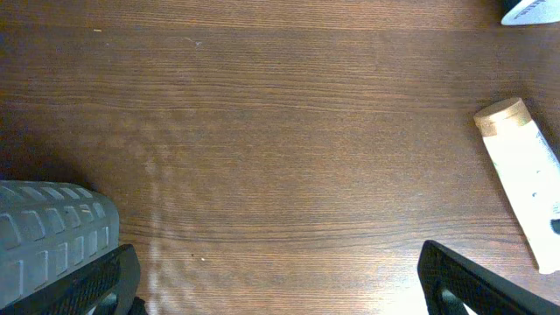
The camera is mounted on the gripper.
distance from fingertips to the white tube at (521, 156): 14.9 in
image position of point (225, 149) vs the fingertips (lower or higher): higher
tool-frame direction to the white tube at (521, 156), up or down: down
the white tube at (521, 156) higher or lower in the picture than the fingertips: higher
